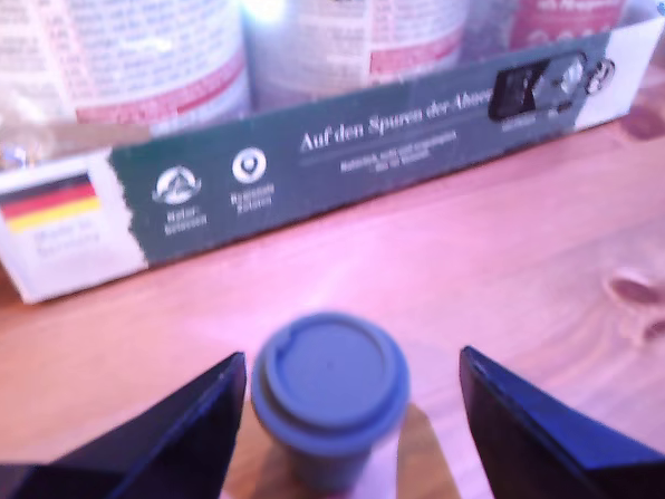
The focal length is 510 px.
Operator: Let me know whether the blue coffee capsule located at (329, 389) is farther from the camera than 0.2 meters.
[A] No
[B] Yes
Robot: A
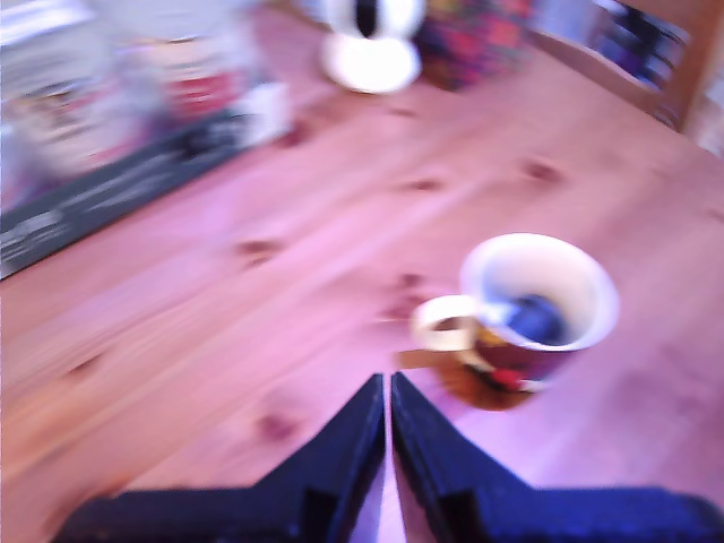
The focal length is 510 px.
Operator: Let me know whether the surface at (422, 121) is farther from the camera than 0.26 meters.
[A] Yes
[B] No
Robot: A
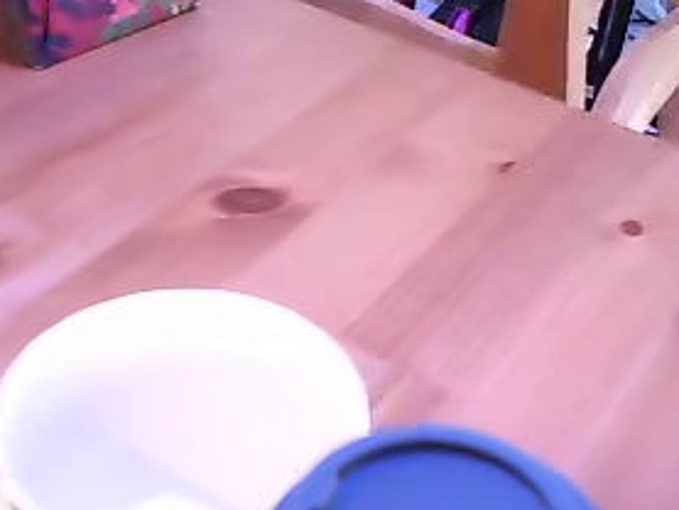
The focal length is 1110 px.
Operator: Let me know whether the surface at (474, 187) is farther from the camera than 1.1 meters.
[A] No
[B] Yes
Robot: A
